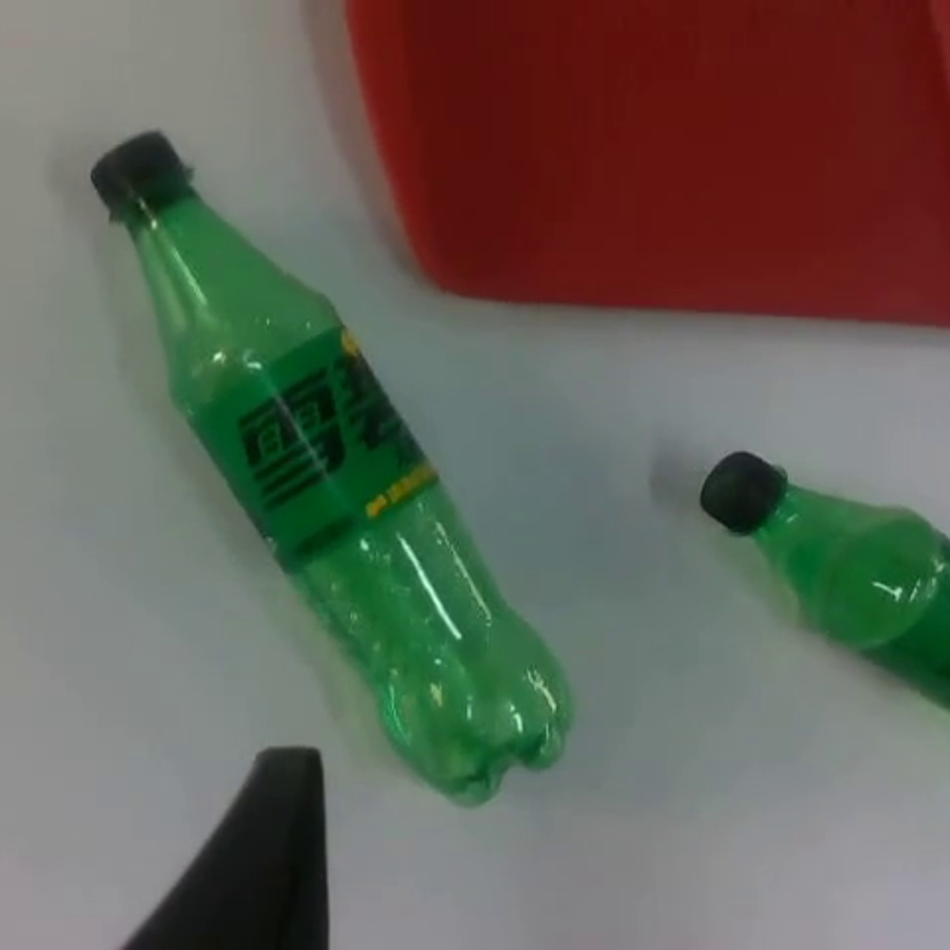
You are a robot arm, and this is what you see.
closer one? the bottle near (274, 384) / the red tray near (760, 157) bottle
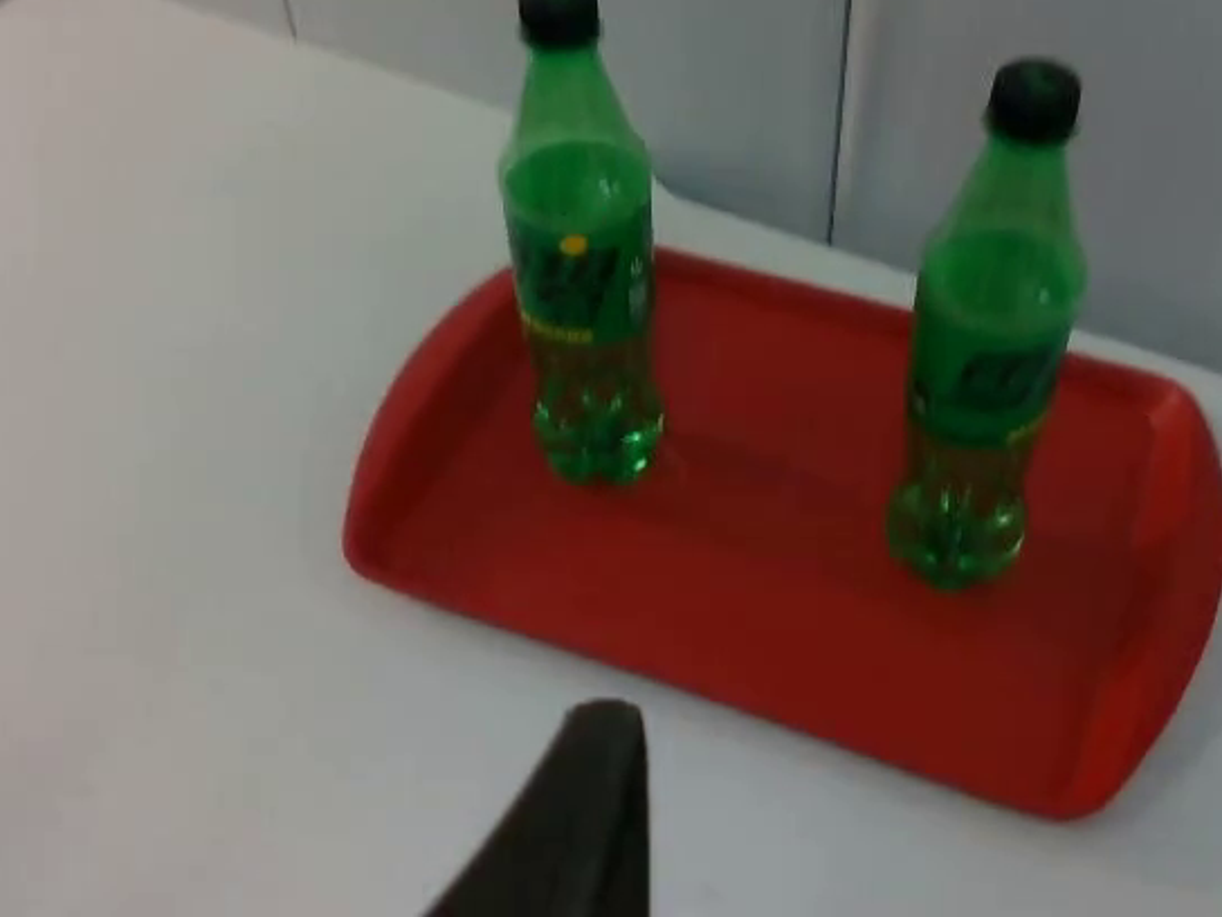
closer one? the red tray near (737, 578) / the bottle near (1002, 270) bottle
